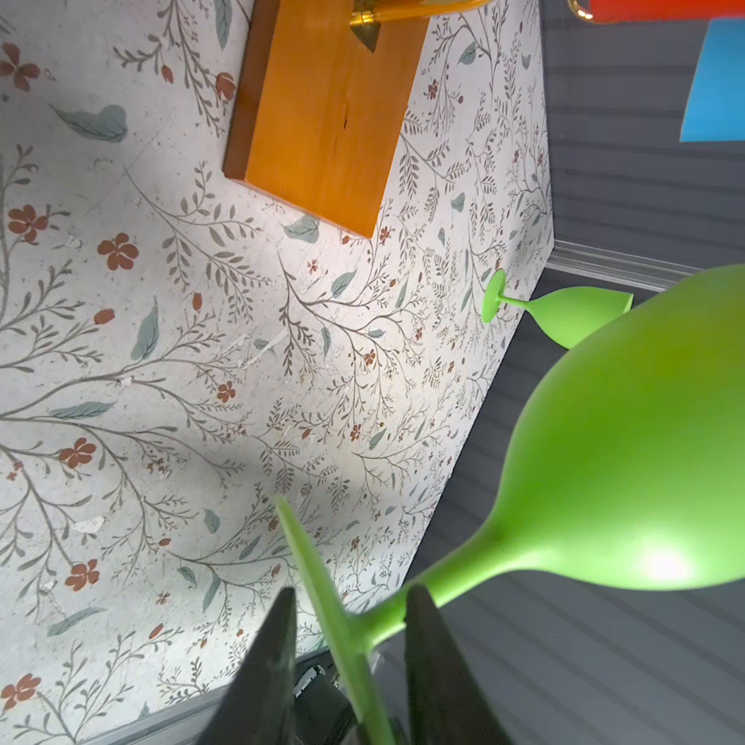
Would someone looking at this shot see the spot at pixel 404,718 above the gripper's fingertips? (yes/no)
No.
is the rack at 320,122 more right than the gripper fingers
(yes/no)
no
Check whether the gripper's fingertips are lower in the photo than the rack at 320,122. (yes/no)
Yes.
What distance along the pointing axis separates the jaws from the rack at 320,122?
8.0 in.
